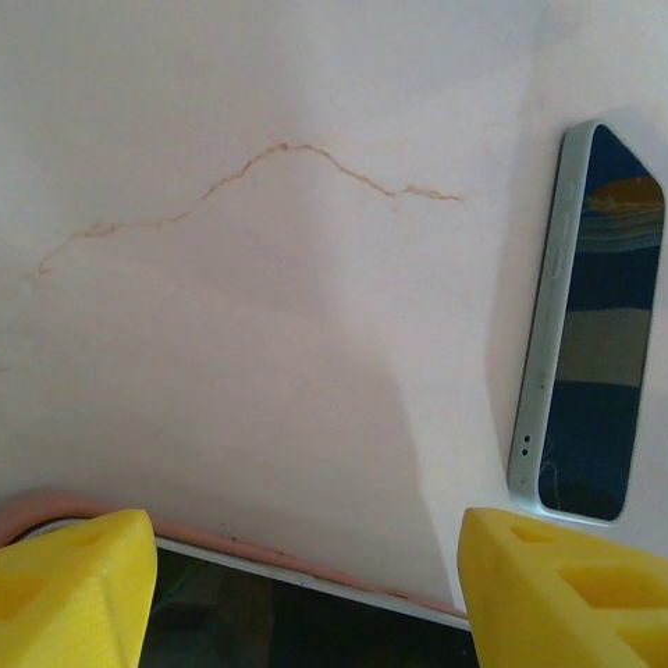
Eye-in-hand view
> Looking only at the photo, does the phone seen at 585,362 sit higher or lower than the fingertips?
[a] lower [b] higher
b
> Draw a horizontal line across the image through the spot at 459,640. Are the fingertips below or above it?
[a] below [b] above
b
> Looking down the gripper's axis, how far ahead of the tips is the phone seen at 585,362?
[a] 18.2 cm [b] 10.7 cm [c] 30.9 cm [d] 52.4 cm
b
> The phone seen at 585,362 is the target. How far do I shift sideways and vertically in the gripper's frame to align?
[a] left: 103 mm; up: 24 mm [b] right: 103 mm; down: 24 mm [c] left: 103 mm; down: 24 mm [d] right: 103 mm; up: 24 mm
b
